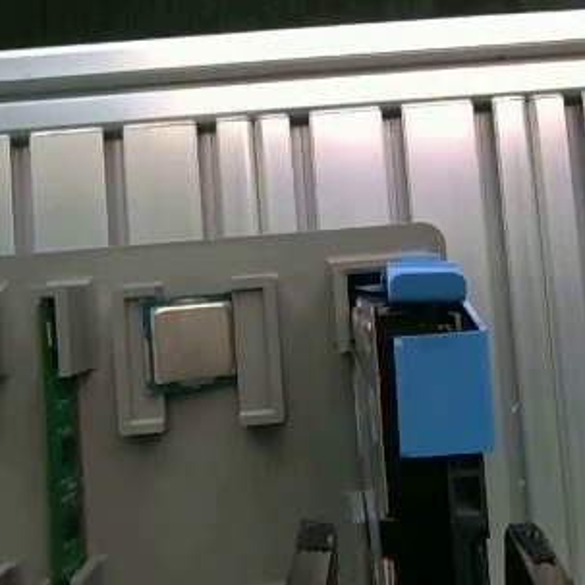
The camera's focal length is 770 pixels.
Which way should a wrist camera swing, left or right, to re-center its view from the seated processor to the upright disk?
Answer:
right
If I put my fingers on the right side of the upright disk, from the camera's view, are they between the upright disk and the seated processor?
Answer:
no
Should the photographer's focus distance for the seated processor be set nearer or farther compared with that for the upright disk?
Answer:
farther
